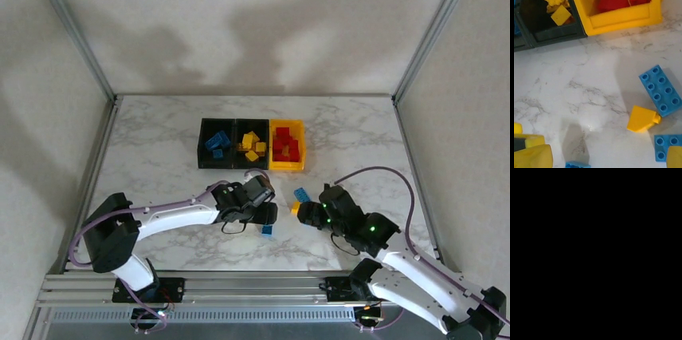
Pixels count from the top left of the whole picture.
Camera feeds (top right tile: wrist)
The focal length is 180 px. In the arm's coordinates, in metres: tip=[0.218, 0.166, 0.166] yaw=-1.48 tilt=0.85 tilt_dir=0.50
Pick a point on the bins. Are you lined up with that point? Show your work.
Bins: at (617, 19)
Where the gripper would land if lowered straight down: (657, 150)
Gap right in the picture ≈ -0.037 m
Gap up in the picture ≈ 0.182 m
Picture right, in the arm's axes = (cos(yaw), sin(yaw)) = (cos(-1.48), sin(-1.48)) = (0.091, -0.996)
Picture up, in the arm's axes = (-sin(yaw), cos(yaw)) = (0.996, 0.091)
Move = gap right × picture right + gap up × picture up = -0.037 × (0.091, -0.996) + 0.182 × (0.996, 0.091) = (0.178, 0.053) m
Target = tip + move = (0.218, 0.166) + (0.178, 0.053) = (0.396, 0.219) m
Distance to move = √(0.178² + 0.053²) = 0.186 m
Lined up (within 0.02 m)? 0.186 ≥ 0.02, so no
